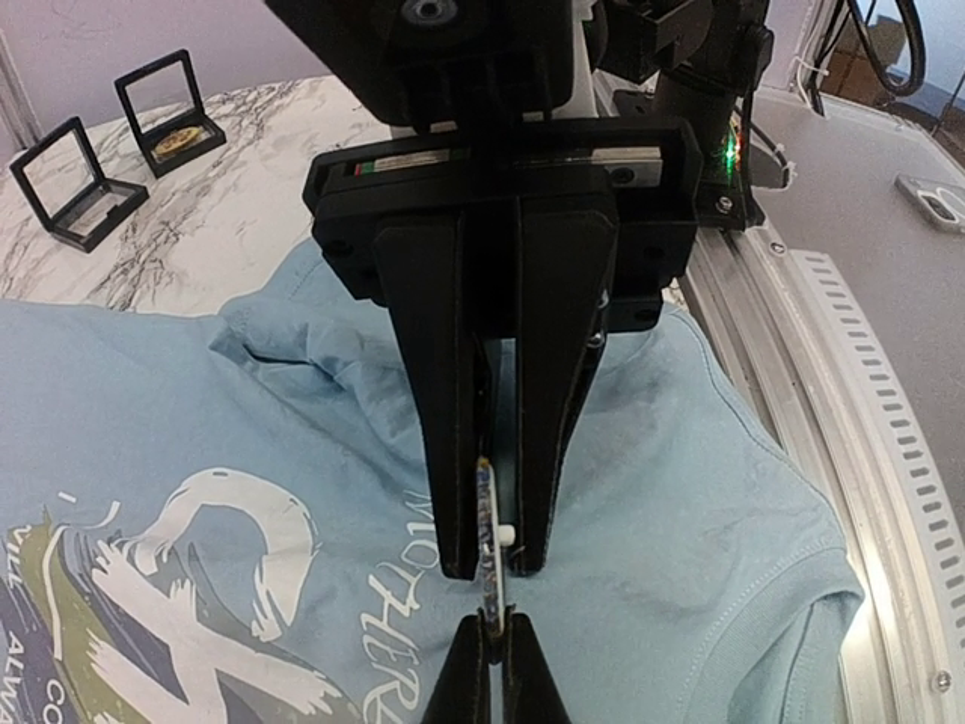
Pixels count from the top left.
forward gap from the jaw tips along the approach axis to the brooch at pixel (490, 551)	0.009 m
